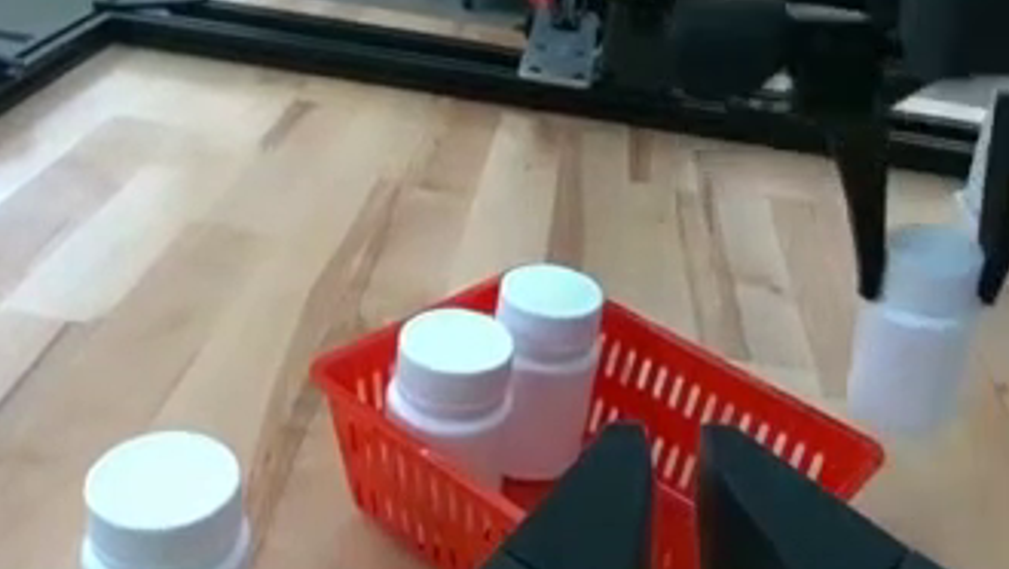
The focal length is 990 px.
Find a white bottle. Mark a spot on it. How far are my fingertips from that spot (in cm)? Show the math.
Where the fingertips would meet: at (678, 467), depth ≈ 11.0 cm
White bottle: at (166, 542), depth ≈ 22.8 cm
Ahead = object depth - fingertip depth = 22.8 - 11.0 = 11.8 cm
Right of the fingertips ≈ -10.7 cm
Down from the fingertips ≈ 3.9 cm
Distance = √(ahead² + right² + down²) = √(11.8² + (-10.7)² + 3.9²) = 16.4 cm
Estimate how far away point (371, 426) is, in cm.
30.1
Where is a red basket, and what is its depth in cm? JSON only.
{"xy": [671, 386], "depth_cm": 35.7}
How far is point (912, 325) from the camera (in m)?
0.338
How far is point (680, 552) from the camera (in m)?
0.334
